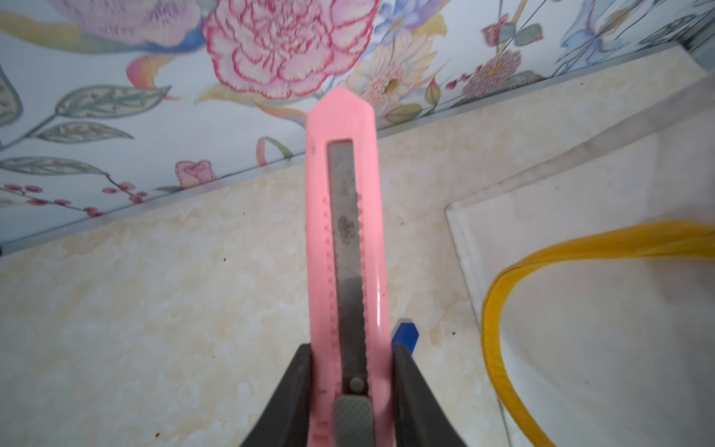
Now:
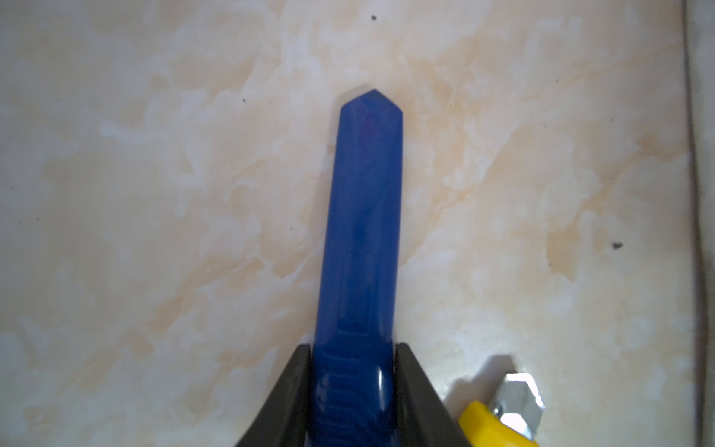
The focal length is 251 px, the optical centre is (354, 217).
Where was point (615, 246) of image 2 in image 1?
[453, 333]
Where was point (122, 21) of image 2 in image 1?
[287, 270]
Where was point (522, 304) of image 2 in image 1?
[424, 359]
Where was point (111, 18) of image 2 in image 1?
[284, 270]
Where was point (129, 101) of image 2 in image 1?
[289, 296]
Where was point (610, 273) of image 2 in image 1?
[453, 345]
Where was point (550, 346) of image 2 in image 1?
[436, 375]
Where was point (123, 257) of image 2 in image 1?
[285, 351]
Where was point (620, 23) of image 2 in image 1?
[441, 259]
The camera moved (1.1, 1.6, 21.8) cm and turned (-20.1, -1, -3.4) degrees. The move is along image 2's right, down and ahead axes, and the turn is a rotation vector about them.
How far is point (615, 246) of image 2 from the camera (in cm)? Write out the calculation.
Same point in image 1: (453, 333)
Lens distortion: small, but non-square pixels can throw off triangulation
Estimated depth ≈ 10.1 cm
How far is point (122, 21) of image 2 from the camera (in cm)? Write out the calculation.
Same point in image 1: (287, 270)
Lens distortion: small, but non-square pixels can throw off triangulation
Estimated depth ≈ 9.5 cm
